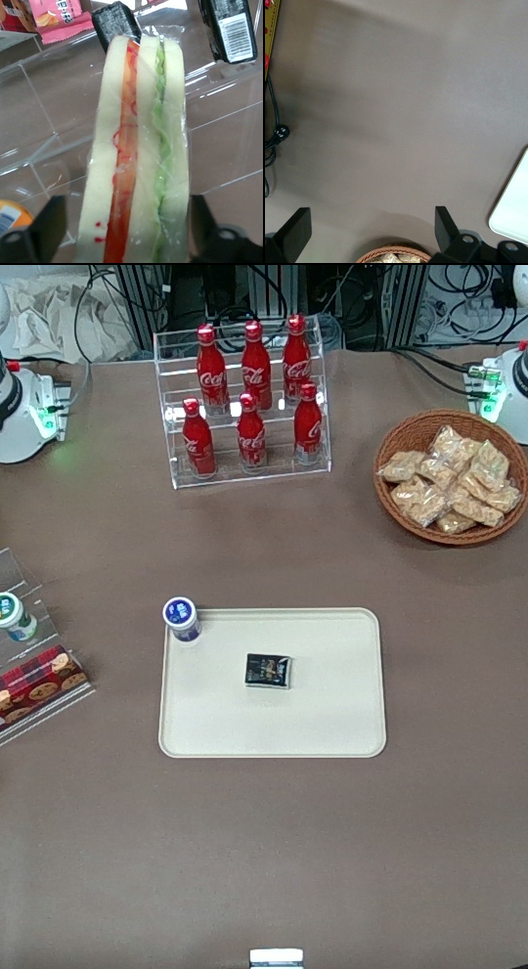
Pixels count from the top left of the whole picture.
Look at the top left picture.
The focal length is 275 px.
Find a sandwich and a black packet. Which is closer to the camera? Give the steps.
Sandwich: at (137, 165), depth ≈ 13.2 cm
Black packet: at (118, 20), depth ≈ 19.4 cm
Depths: 13.2 < 19.4
Closer to the camera: sandwich
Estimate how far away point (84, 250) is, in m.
0.108
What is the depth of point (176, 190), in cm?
13.1
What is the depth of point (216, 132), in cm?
35.4
